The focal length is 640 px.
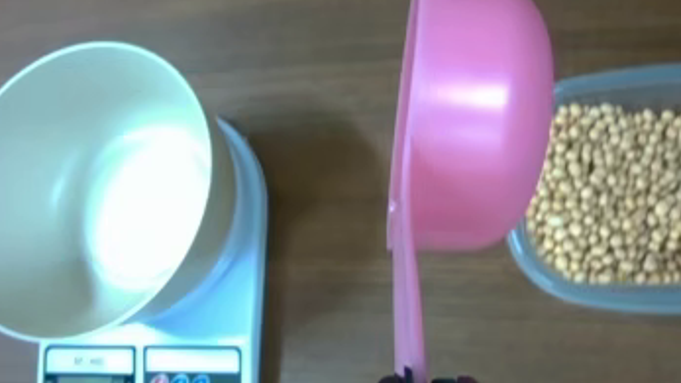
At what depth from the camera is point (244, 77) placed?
18.56 inches

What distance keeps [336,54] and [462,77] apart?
33.5cm

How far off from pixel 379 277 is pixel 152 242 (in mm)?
145

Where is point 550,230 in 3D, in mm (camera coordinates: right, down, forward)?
(104, 19, 304)

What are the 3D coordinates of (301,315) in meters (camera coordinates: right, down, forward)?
(-0.023, 0.078, 0.414)

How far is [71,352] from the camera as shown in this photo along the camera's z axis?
0.439 m

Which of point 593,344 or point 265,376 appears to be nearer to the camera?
point 593,344

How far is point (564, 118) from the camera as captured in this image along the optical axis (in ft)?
1.047

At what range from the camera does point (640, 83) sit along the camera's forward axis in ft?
0.995

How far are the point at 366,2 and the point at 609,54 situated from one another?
0.173 metres

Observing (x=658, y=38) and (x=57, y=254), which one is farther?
(x=57, y=254)

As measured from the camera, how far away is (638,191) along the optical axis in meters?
0.309

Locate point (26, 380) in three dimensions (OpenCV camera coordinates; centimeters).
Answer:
(-21.2, 12.9, 47.2)

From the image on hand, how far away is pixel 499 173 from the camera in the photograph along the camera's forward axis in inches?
5.05

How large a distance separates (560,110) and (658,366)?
15.3cm

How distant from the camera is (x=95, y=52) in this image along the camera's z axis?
38.6cm

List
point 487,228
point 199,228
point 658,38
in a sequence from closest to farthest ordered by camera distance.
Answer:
point 487,228 < point 199,228 < point 658,38

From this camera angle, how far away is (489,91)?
12.4 centimetres

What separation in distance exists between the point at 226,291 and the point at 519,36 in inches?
12.45

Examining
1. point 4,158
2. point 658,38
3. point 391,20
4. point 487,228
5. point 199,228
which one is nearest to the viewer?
point 487,228

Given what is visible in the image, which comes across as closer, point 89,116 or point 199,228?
point 199,228

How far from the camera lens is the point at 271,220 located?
43.6 centimetres

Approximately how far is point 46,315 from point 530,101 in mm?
338
